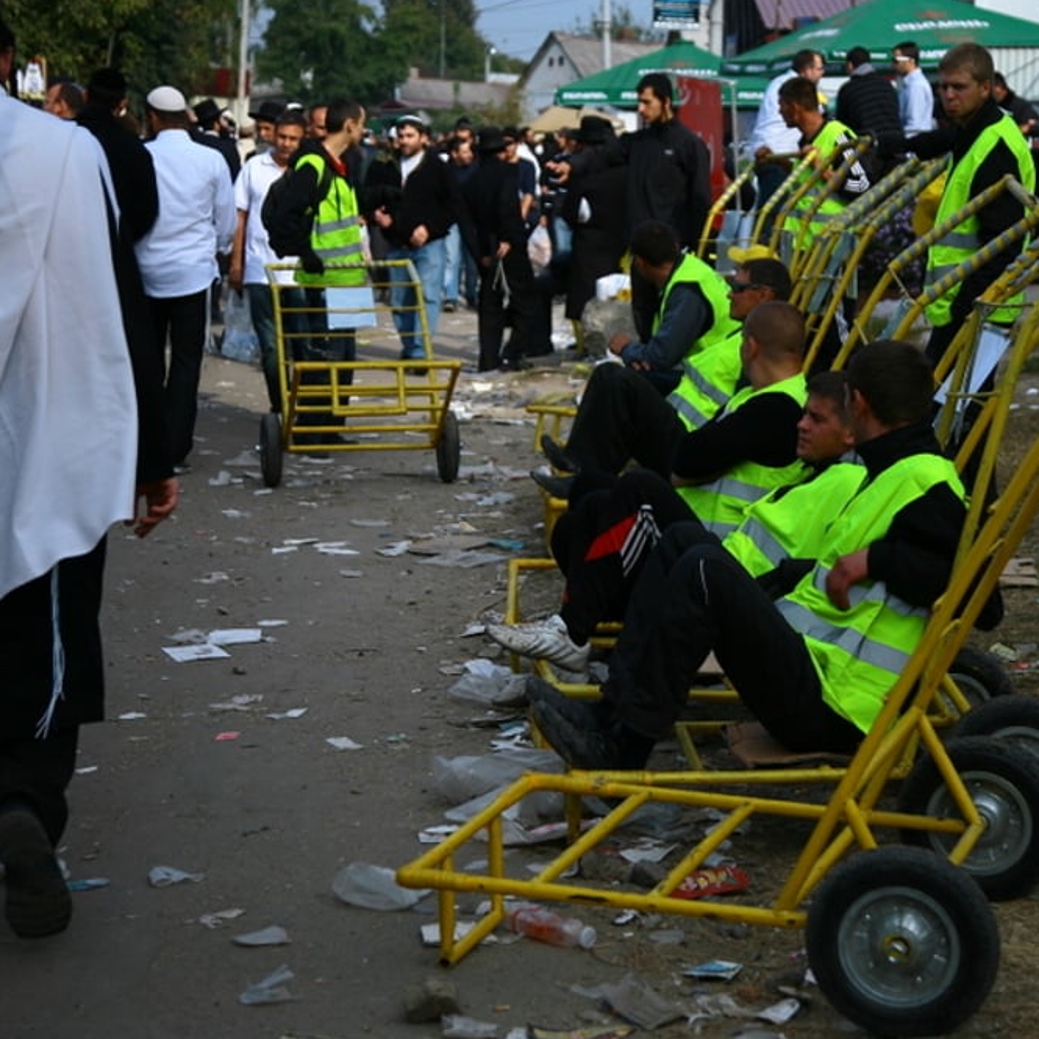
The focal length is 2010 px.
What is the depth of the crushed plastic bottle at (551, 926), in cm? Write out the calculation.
Edge pixels: (507, 914), (596, 941)
True span ≈ 21.4 cm
Span in the image = √((596 − 507)² + (941 − 914)²) = 93 px
Distance from the camera = focal length × true span / span in the image = 2010 × 21.4 / 93 = 462.5 cm
